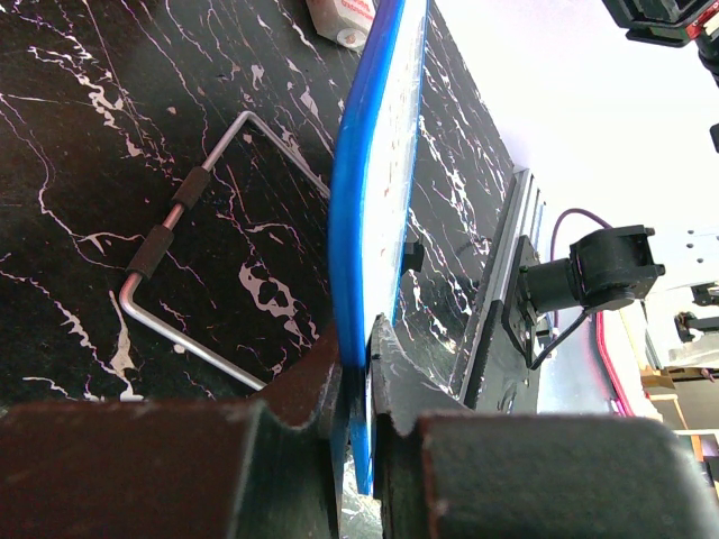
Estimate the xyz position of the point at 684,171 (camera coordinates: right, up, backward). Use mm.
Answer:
(530, 168, -709)

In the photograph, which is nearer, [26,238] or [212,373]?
[26,238]

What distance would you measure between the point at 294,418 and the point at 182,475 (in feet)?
0.135

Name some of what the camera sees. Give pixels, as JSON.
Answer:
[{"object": "bent wire handle", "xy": [172, 217]}]

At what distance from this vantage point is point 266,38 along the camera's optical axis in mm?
313

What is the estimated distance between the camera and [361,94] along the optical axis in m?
0.077

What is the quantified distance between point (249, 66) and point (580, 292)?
0.437 metres

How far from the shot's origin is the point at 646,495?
3.1 centimetres

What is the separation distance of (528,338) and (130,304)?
1.541ft

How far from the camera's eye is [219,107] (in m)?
0.262

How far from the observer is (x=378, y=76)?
80 millimetres

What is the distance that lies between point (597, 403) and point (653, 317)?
68.5 cm

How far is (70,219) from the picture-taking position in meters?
0.181

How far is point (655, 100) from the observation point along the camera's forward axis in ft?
2.171

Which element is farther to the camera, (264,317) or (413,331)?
(413,331)

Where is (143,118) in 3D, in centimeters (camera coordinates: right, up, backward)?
(-11.1, 7.9, -22.1)

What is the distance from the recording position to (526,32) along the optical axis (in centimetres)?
66.3

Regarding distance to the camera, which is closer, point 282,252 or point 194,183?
point 194,183
